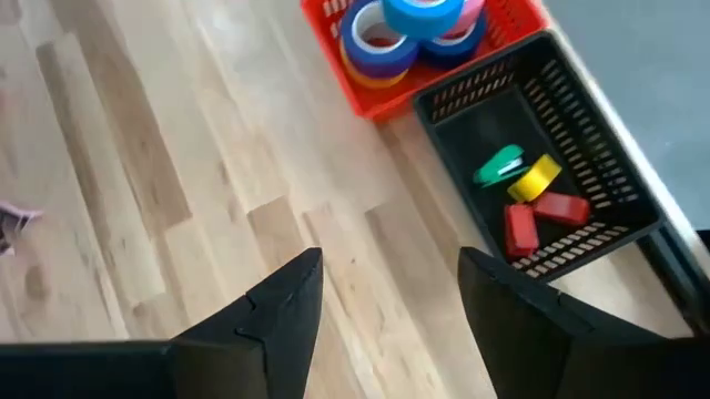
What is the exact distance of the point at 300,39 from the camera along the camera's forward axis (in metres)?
0.33

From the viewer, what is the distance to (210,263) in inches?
12.01

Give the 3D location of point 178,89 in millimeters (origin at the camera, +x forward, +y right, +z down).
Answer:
(334, -174, -104)

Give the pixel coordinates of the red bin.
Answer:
[366, 100]

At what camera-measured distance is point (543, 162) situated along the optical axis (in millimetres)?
272

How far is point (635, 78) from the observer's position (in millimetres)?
1164

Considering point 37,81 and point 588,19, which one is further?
point 588,19

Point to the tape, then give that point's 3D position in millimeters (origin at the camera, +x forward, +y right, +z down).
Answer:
[402,28], at (259, 29, -125)

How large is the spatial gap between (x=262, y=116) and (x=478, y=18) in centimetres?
20.2

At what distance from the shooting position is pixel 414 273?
29.0 centimetres

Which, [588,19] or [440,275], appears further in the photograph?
[588,19]

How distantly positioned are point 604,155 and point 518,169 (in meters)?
0.06

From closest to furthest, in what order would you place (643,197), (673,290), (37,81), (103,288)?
(643,197) < (673,290) < (103,288) < (37,81)

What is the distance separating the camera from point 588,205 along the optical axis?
264 millimetres

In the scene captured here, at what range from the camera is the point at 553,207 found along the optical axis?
0.881ft

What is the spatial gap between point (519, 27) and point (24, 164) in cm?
45.6

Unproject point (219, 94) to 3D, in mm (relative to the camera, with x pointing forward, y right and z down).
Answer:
(330, -133, -97)

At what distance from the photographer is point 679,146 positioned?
1117 mm

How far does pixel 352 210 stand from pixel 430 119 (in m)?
0.10
